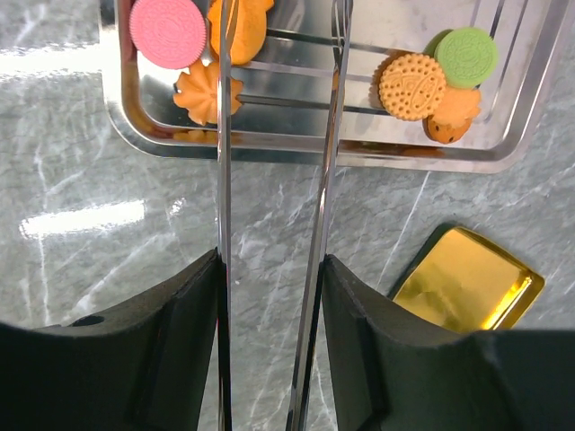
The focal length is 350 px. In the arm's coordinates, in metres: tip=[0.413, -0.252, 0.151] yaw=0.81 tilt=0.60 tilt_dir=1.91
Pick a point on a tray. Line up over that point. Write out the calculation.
Tray: at (278, 126)
Spot straight below the gripper: (228, 182)
Error right in the picture ≈ 0.039 m
Error up in the picture ≈ 0.042 m
Picture right, in the arm's axes = (cos(yaw), sin(yaw)) = (cos(0.81), sin(0.81)) = (0.689, 0.724)
Picture up, in the arm's axes = (-sin(yaw), cos(yaw)) = (-0.724, 0.689)
Move = error right × picture right + error up × picture up = 0.039 × (0.689, 0.724) + 0.042 × (-0.724, 0.689) = (-0.004, 0.057) m
New position = tip + move = (0.413, -0.252) + (-0.004, 0.057) = (0.409, -0.195) m
Distance to move = √((-0.004)² + 0.057²) = 0.057 m
Already lined up (within 0.02 m)? 0.057 ≥ 0.02, so no
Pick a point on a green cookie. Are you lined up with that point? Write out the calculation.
Green cookie: at (465, 54)
Spot straight below the gripper: (228, 182)
Error right in the picture ≈ 0.174 m
Error up in the picture ≈ 0.094 m
Picture right, in the arm's axes = (cos(yaw), sin(yaw)) = (cos(0.81), sin(0.81)) = (0.689, 0.724)
Picture up, in the arm's axes = (-sin(yaw), cos(yaw)) = (-0.724, 0.689)
Move = error right × picture right + error up × picture up = 0.174 × (0.689, 0.724) + 0.094 × (-0.724, 0.689) = (0.052, 0.191) m
New position = tip + move = (0.413, -0.252) + (0.052, 0.191) = (0.465, -0.061) m
Distance to move = √(0.052² + 0.191²) = 0.198 m
Lined up (within 0.02 m)? 0.198 ≥ 0.02, so no
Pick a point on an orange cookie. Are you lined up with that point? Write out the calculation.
Orange cookie: at (411, 83)
Spot straight below the gripper: (228, 182)
Error right in the picture ≈ 0.132 m
Error up in the picture ≈ 0.073 m
Picture right, in the arm's axes = (cos(yaw), sin(yaw)) = (cos(0.81), sin(0.81)) = (0.689, 0.724)
Picture up, in the arm's axes = (-sin(yaw), cos(yaw)) = (-0.724, 0.689)
Move = error right × picture right + error up × picture up = 0.132 × (0.689, 0.724) + 0.073 × (-0.724, 0.689) = (0.038, 0.146) m
New position = tip + move = (0.413, -0.252) + (0.038, 0.146) = (0.451, -0.106) m
Distance to move = √(0.038² + 0.146²) = 0.151 m
Lined up (within 0.02 m)? 0.151 ≥ 0.02, so no
